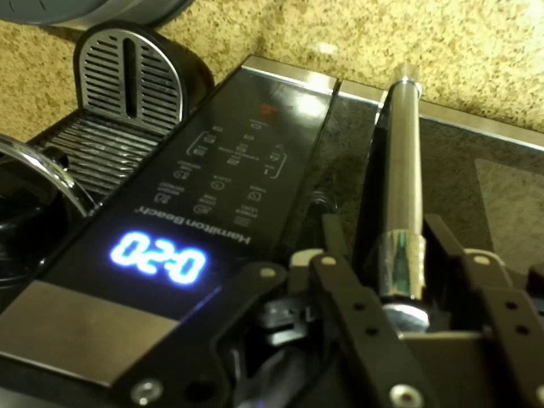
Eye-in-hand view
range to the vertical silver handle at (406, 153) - 7.5 inches
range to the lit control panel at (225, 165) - 8.5 inches
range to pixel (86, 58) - 13.2 inches
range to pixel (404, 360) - 3.0 inches
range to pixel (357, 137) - 10.3 inches
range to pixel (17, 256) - 10.0 inches
